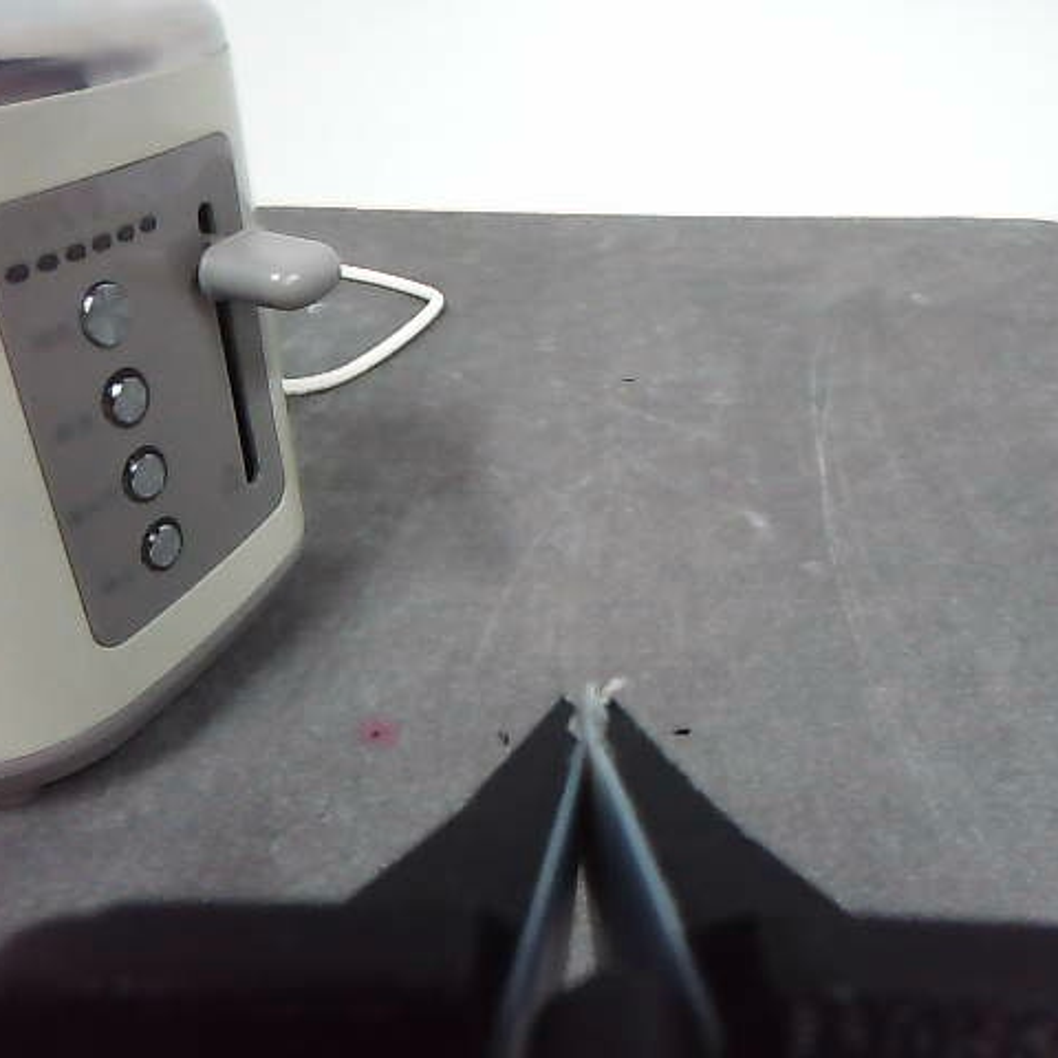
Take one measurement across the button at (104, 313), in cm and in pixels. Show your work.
Actual size ≈ 1.4 cm
Endpoints: (104, 283), (104, 347)
Size in the image = 347 - 283 = 64 px
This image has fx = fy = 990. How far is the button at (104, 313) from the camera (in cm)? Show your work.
Depth = focal length × actual size / size in the image = 990 × 1.4 / 64 = 21.7 cm
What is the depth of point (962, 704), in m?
0.31
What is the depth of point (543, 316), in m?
0.57
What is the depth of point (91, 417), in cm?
22.7
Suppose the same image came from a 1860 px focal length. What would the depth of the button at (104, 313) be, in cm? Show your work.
Depth = focal length × actual size / size in the image = 1860 × 1.4 / 64 = 40.7 cm
